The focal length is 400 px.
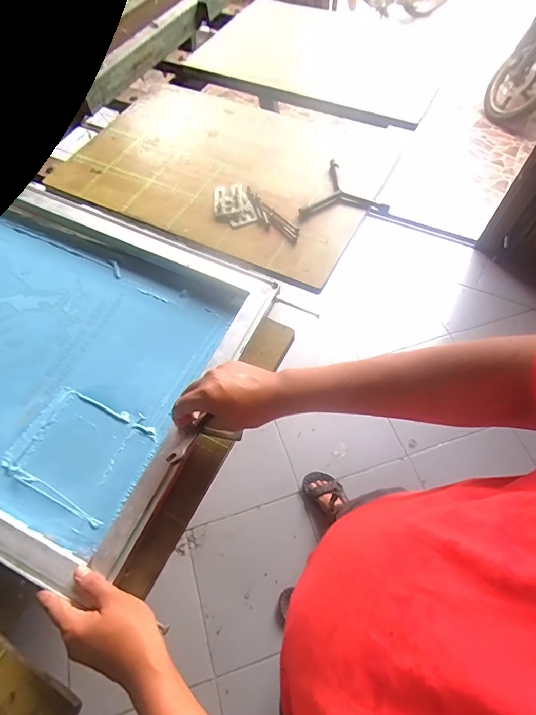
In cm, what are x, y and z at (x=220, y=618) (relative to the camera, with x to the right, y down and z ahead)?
(-14.3, 78.7, 120.5)

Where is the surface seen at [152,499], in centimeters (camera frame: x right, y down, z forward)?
(-13.4, 16.4, 46.2)

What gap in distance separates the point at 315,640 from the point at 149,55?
48.44 inches

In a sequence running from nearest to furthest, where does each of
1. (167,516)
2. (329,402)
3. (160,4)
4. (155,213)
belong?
(329,402) → (167,516) → (155,213) → (160,4)

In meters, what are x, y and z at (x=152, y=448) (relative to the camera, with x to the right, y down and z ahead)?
(-0.146, 0.116, 0.507)

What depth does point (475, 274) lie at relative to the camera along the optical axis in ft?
5.898

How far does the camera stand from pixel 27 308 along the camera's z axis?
593mm

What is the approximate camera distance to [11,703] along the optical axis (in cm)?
39.1

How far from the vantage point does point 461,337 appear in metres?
1.730

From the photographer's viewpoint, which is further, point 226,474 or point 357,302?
point 357,302

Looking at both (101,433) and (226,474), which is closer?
(101,433)

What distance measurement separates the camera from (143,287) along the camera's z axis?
618 mm

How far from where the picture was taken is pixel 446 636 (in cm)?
21.0

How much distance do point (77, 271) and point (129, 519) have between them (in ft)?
1.277

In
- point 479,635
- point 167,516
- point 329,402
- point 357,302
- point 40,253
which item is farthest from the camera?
point 357,302

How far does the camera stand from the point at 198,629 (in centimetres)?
118.9

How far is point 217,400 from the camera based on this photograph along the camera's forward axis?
431 millimetres

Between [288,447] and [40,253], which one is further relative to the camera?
[288,447]

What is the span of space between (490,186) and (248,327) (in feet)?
7.237

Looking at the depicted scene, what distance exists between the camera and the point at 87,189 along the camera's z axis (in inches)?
29.73

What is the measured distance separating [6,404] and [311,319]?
133.5cm

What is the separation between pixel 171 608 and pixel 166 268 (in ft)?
3.513

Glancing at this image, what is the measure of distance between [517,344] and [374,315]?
149.7cm
